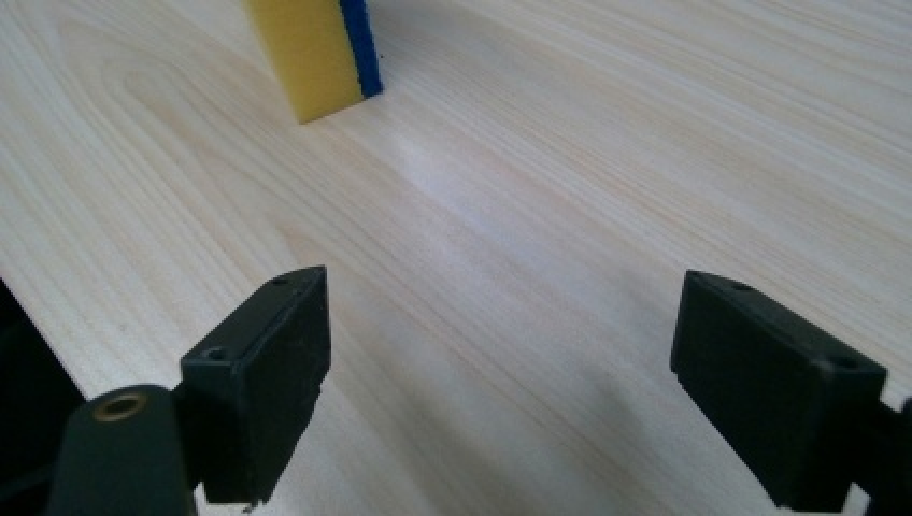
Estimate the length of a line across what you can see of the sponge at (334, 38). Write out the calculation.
Actual span ≈ 3.2 cm
Opposite edges: (274, 62), (368, 25)
Apparent span = sqrt((368 - 274)^2 + (62 - 25)^2) = 101 px
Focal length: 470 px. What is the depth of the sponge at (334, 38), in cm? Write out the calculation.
Depth = focal length * actual span / apparent span = 470 * 3.2 / 101 = 14.9 cm
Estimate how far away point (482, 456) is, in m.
0.113
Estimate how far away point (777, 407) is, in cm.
6.9
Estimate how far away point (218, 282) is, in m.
0.138
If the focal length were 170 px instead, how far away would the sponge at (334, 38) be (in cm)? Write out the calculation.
Depth = focal length * actual span / apparent span = 170 * 3.2 / 101 = 5.4 cm
